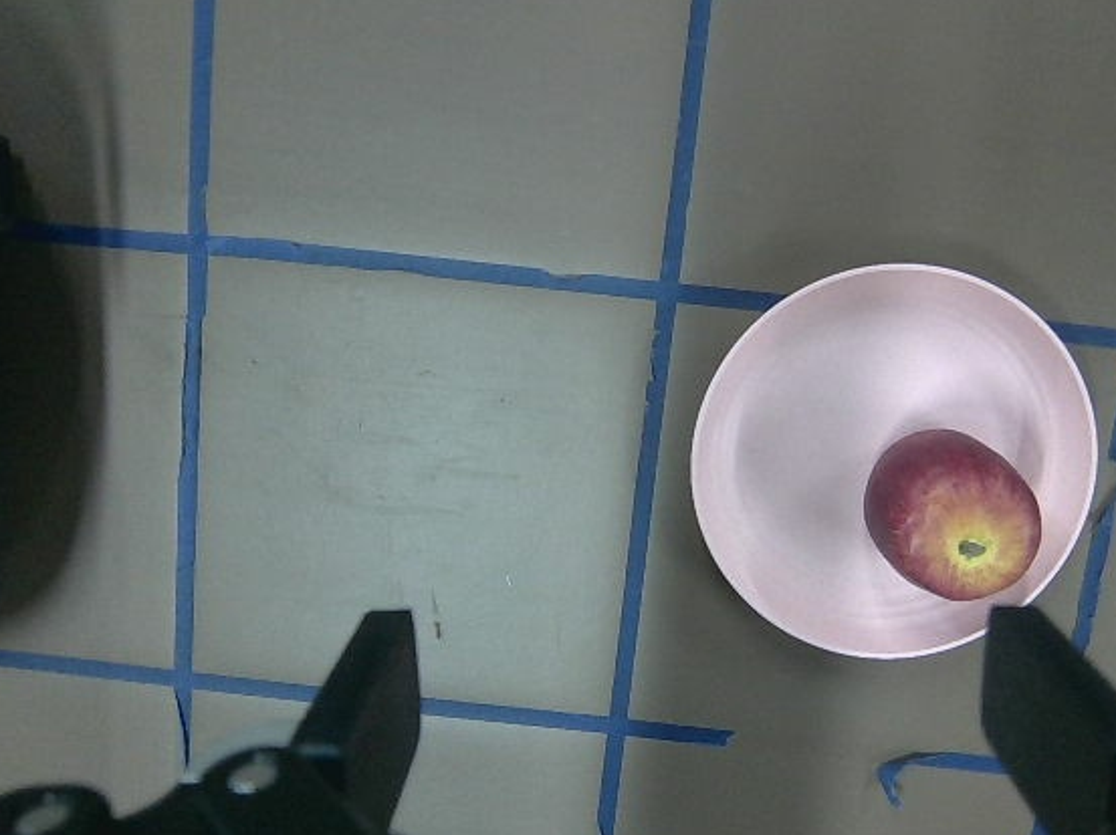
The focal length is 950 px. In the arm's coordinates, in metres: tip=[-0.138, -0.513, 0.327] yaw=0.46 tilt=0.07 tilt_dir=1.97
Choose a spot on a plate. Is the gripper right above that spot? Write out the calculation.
Plate: pixel (798, 426)
Where the gripper would land: (665, 392)
Error right in the picture ≈ 0.067 m
Error up in the picture ≈ -0.019 m
Picture right, in the arm's axes = (cos(yaw), sin(yaw)) = (cos(0.46), sin(0.46)) = (0.896, 0.444)
Picture up, in the arm's axes = (-sin(yaw), cos(yaw)) = (-0.444, 0.896)
Move = error right * picture right + error up * picture up = 0.067 * (0.896, 0.444) + (-0.019) * (-0.444, 0.896) = (0.068, 0.013) m
Target = tip + move = (-0.138, -0.513) + (0.068, 0.013) = (-0.070, -0.500) m
Distance to move = sqrt(0.068^2 + 0.013^2) = 0.069 m
Lined up (within 0.02 m)? 0.069 >= 0.02, so no
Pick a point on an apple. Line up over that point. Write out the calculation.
Apple: pixel (951, 513)
Where the gripper would land: (665, 392)
Error right in the picture ≈ 0.124 m
Error up in the picture ≈ -0.047 m
Picture right, in the arm's axes = (cos(yaw), sin(yaw)) = (cos(0.46), sin(0.46)) = (0.896, 0.444)
Picture up, in the arm's axes = (-sin(yaw), cos(yaw)) = (-0.444, 0.896)
Move = error right * picture right + error up * picture up = 0.124 * (0.896, 0.444) + (-0.047) * (-0.444, 0.896) = (0.132, 0.013) m
Target = tip + move = (-0.138, -0.513) + (0.132, 0.013) = (-0.006, -0.500) m
Distance to move = sqrt(0.132^2 + 0.013^2) = 0.133 m
Lined up before moving (within 0.02 m)? 0.133 >= 0.02, so no
